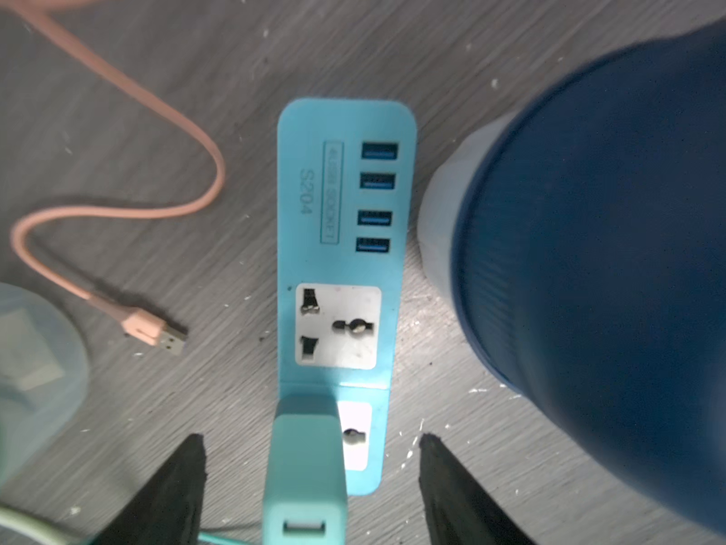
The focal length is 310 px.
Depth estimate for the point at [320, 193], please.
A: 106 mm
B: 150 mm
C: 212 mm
A: 106 mm
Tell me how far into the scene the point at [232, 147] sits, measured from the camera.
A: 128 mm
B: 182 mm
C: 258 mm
A: 128 mm
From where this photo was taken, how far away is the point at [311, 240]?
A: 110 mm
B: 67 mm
A: 110 mm
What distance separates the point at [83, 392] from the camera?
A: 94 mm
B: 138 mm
B: 138 mm
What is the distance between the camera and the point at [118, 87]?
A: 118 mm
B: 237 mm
A: 118 mm
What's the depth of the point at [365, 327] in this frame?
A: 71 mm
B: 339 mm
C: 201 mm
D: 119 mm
D: 119 mm
